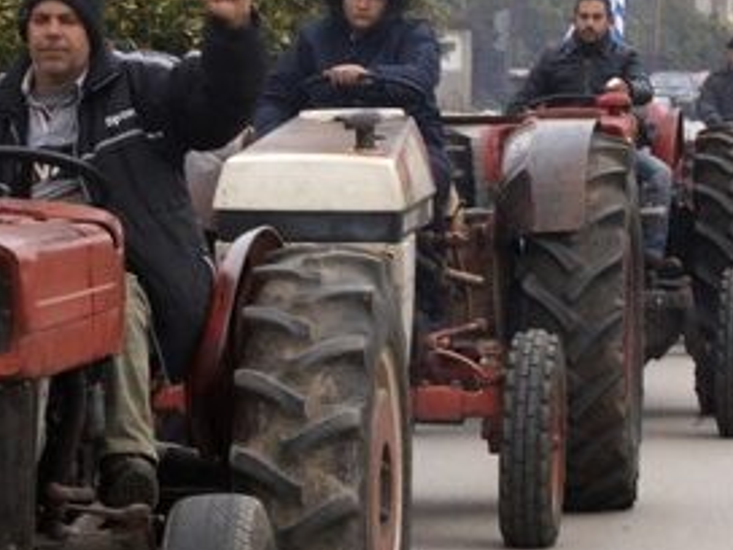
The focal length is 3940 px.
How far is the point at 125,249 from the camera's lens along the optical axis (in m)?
9.92

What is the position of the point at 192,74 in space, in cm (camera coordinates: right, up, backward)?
(-45, 52, -1021)

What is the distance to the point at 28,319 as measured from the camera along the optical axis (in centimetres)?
870

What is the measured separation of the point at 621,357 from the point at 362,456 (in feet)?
19.1

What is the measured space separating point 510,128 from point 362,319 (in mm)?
6986

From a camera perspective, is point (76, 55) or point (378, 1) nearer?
point (76, 55)

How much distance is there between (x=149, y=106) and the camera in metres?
10.3

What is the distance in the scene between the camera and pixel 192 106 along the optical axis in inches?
401

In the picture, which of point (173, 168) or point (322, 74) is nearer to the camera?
point (173, 168)

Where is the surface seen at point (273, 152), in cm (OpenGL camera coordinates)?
(-30, 39, -1256)

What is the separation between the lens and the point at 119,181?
1016cm

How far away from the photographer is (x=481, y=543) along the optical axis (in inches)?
586

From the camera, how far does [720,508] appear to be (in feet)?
53.0

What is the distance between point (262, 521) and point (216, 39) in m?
1.59

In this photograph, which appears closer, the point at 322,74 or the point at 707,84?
the point at 322,74

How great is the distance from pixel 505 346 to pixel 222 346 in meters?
5.87

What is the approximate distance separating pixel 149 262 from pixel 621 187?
6.38 metres

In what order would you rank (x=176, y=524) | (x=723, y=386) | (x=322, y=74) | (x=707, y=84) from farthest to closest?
(x=707, y=84)
(x=723, y=386)
(x=322, y=74)
(x=176, y=524)

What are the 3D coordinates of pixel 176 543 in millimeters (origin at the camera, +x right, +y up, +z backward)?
(-430, -608, -8911)

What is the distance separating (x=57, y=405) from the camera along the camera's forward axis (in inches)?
362

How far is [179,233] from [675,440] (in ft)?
31.1

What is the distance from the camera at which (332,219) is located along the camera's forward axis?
41.0 feet

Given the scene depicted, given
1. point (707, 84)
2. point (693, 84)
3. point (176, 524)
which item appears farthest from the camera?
point (693, 84)
